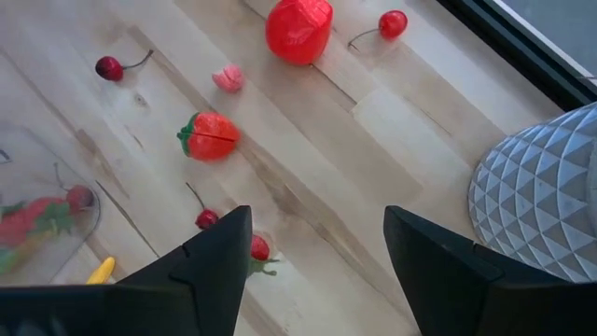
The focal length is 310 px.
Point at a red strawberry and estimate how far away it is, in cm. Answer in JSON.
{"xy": [210, 136], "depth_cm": 25.1}
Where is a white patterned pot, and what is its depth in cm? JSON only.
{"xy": [546, 200], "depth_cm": 17.1}
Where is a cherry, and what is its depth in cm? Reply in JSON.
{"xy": [108, 67], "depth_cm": 28.7}
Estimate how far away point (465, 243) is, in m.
0.076
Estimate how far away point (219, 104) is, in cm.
29.4
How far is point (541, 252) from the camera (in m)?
0.184
